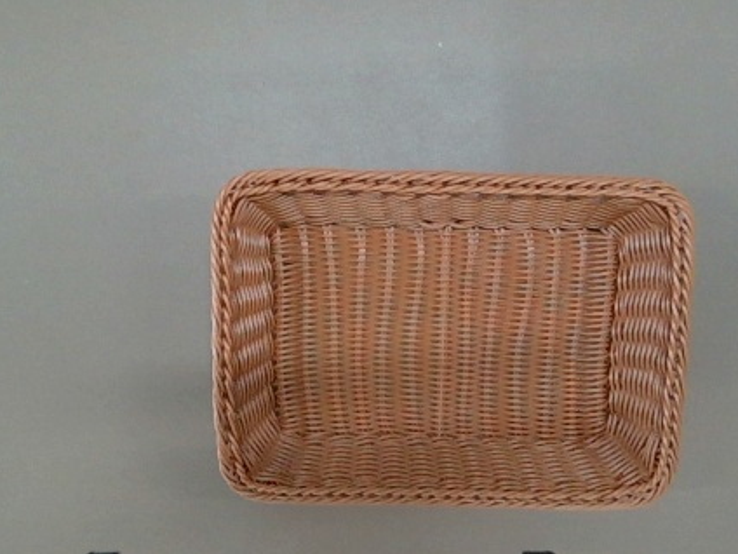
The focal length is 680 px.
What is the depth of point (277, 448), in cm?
53.6
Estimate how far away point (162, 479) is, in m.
0.563
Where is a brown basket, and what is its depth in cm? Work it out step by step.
Position in the image: (448, 183)
Opposite edges: (212, 332), (687, 344)
Apparent size = sqrt((687 - 212)^2 + (344 - 332)^2) = 475 px
Physical size ≈ 34.0 cm
Distance = focal length * physical size / apparent size = 680 * 34.0 / 475 = 48.7 cm
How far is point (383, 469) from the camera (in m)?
0.518
